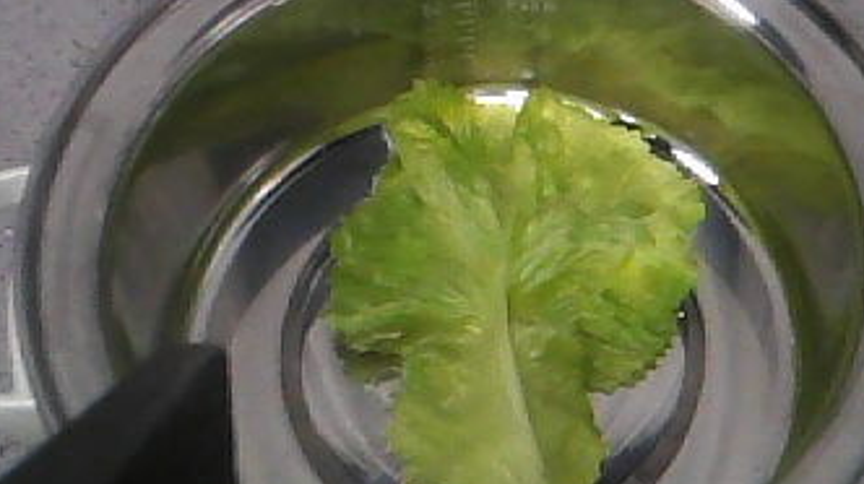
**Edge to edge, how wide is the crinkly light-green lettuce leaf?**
Around 0.106 meters, I'd say.

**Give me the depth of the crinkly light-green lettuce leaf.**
That's 0.386 meters.

